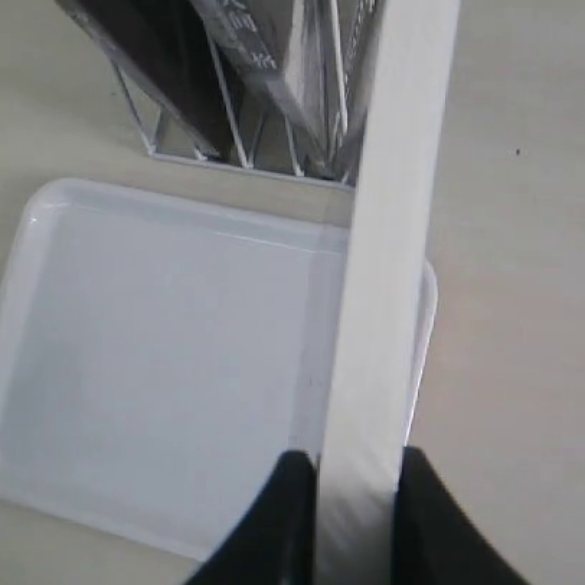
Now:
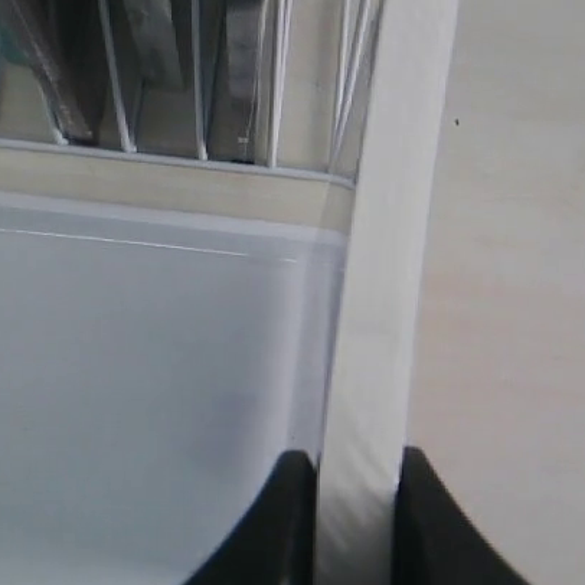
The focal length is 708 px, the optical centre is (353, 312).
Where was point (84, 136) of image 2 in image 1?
[215, 154]
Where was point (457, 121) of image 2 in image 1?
[518, 151]
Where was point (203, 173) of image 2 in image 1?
[299, 186]
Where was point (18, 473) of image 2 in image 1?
[142, 400]
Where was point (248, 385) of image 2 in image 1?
[310, 359]
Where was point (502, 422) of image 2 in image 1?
[519, 421]
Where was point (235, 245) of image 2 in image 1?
[315, 246]
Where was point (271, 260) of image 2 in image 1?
[342, 260]
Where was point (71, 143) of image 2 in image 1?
[208, 159]
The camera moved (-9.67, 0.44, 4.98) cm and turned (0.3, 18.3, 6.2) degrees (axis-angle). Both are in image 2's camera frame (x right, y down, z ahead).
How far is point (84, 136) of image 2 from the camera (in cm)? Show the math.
In image 1: (215, 154)
Lens distortion: small
Corrected for the turn = (215, 154) rotated by (-0.3, -18.3, -6.2) degrees = (-63, 169)
Disparity in x = -63 - 84 = -147 px
Pixels from centre = -63 - 353 = -416 px
Depth = (focal length * move right - pixels from centre * move ahead) / disparity = (708 * (-9.67) - (-416) * 4.98) / (-147) = (-6846.36 - (-2071.68)) / (-147) = -4774.68 / (-147) = 32.5 cm
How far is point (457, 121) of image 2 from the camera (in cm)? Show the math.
In image 1: (518, 151)
Lens distortion: small
Corrected for the turn = (518, 151) rotated by (-0.3, -18.3, -6.2) degrees = (271, 153)
Disparity in x = 271 - 457 = -186 px
Pixels from centre = 271 - 353 = -82 px
Depth = (focal length * move right - pixels from centre * move ahead) / disparity = (708 * (-9.67) - (-82) * 4.98) / (-186) = (-6846.36 - (-408.36)) / (-186) = -6438 / (-186) = 34.6 cm
